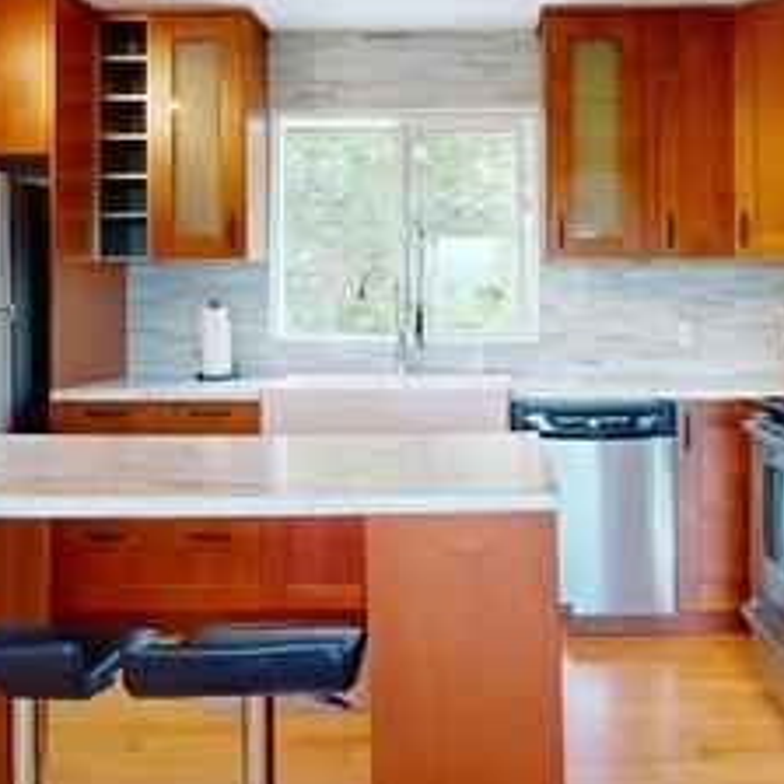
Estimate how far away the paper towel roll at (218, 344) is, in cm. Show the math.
Edges: (215, 298), (216, 380)
Actual span ≈ 34.2 cm
Span in the image = √((216 − 215)² + (380 − 298)²) = 82 px
Focal length ≈ 1010 px
Distance = focal length × actual span / span in the image = 1010 × 34.2 / 82 = 421.2 cm
